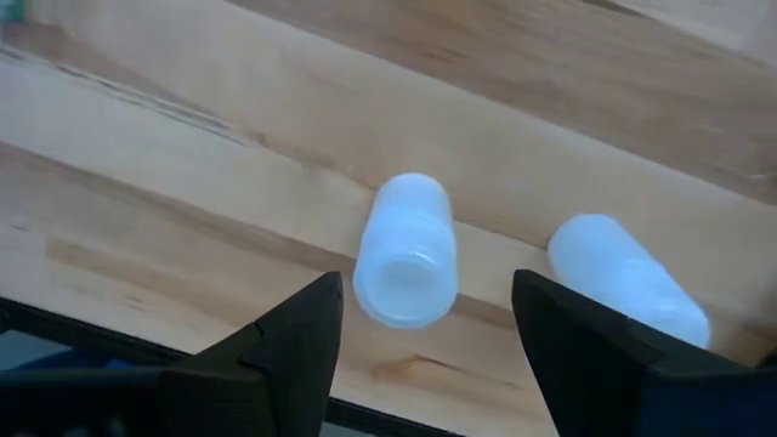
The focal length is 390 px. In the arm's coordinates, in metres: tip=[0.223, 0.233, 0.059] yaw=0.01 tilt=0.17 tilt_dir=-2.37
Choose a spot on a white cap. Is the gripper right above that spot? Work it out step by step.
White cap: at (406, 277)
Going straight down, the gripper lands at: (435, 272)
Gap right in the image ≈ -0.009 m
Gap up in the image ≈ -0.002 m
Image right, in the arm's axes = (cos(yaw), sin(yaw)) = (cos(0.01), sin(0.01)) = (1.000, 0.010)
Image up, in the arm's axes = (-sin(yaw), cos(yaw)) = (-0.010, 1.000)
Move = gap right · image right + gap up · image up = -0.009 · (1.000, 0.010) + (-0.002) · (-0.010, 1.000) = (-0.009, -0.002) m
New position = tip + move = (0.223, 0.233) + (-0.009, -0.002) = (0.214, 0.231) m
Distance to move = √((-0.009)² + (-0.002)²) = 0.009 m
Lined up (within 0.02 m)? 0.009 < 0.02, so yes
